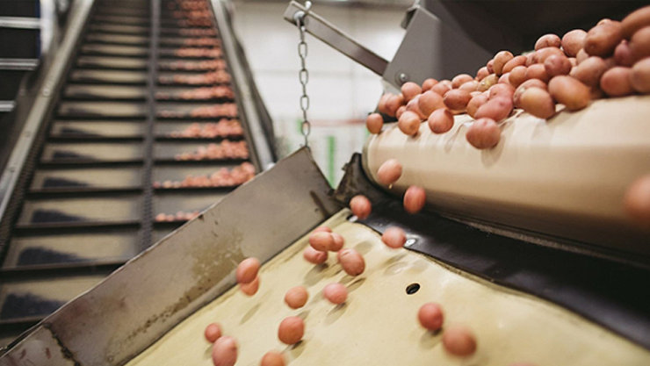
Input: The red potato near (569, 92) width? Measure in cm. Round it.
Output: 4cm
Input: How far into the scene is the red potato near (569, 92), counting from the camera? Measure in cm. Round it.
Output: 67cm
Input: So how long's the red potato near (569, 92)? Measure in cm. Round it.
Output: 6cm
